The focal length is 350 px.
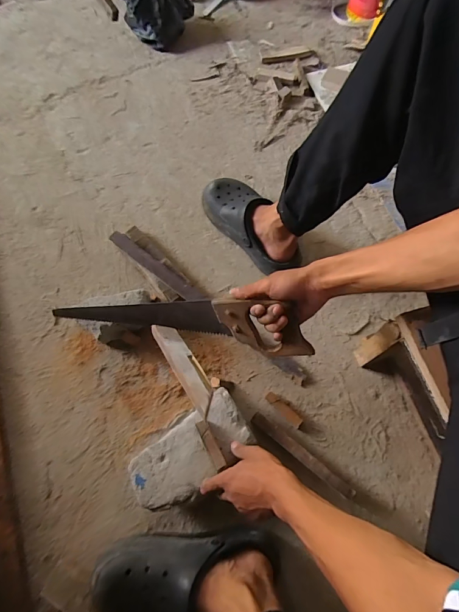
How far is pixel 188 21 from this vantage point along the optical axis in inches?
39.17

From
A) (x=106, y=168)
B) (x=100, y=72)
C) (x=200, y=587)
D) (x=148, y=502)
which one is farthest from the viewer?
(x=100, y=72)

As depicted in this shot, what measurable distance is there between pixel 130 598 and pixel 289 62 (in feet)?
4.073

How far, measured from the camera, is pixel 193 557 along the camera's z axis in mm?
506

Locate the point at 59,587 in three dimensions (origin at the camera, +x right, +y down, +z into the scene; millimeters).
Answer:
(-263, 439, 537)

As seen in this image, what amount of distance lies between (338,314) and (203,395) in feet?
1.277

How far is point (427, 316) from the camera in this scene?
1.564ft

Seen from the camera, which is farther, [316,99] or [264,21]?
[264,21]

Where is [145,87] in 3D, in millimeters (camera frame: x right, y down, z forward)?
(-232, -603, 951)

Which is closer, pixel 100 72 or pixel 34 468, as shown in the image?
pixel 34 468

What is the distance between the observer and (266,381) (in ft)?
2.216

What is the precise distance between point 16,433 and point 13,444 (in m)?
0.019

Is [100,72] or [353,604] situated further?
[100,72]

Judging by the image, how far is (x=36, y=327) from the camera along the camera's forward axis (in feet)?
2.381

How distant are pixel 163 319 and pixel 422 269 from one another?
36.6 centimetres

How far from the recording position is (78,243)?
0.795 m

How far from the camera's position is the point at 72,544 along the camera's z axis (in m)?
0.581

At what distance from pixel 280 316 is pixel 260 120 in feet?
2.179

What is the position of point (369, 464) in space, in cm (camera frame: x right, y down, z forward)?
(24.8, 28.2, 61.3)

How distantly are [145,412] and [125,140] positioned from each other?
0.696m

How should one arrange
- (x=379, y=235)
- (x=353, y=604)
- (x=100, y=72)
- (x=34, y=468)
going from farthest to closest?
(x=100, y=72)
(x=379, y=235)
(x=34, y=468)
(x=353, y=604)

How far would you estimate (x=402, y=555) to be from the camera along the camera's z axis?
0.893 ft

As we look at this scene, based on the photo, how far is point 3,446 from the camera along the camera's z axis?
62.8 centimetres
